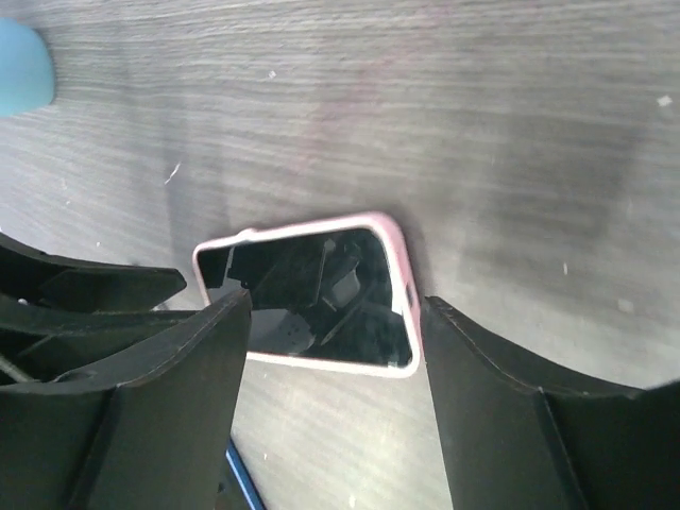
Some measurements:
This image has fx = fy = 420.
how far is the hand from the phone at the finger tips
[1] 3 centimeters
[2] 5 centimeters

2

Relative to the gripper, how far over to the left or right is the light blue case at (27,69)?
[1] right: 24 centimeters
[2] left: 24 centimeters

2

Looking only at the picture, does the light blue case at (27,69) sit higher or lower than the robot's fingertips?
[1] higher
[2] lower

1

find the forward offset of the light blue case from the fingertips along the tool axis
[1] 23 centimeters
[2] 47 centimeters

1

